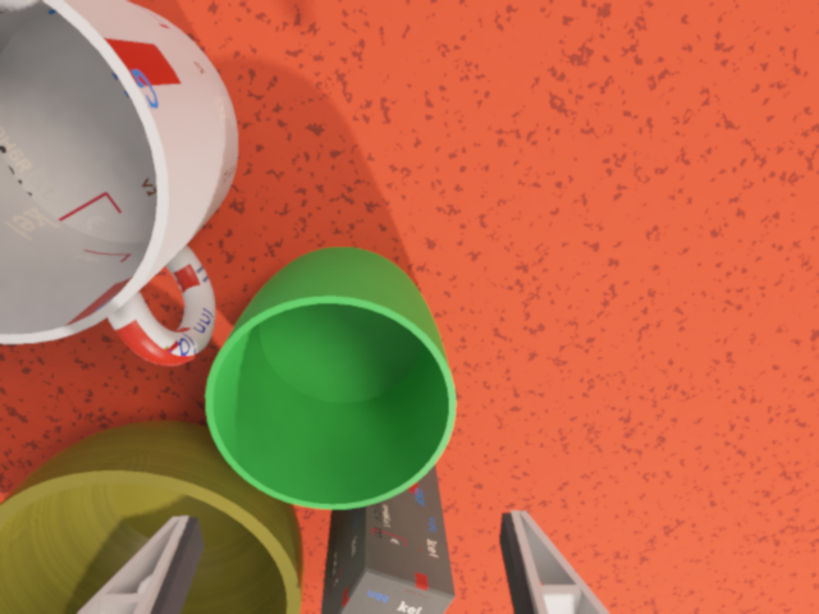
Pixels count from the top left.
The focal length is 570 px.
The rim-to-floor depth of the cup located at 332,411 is 5.7 centimetres.
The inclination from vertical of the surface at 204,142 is 1 deg.
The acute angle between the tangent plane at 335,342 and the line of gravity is 90 deg.
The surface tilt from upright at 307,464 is 1 deg.
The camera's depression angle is 67 deg.
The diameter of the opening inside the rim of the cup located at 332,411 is 7.1 centimetres.
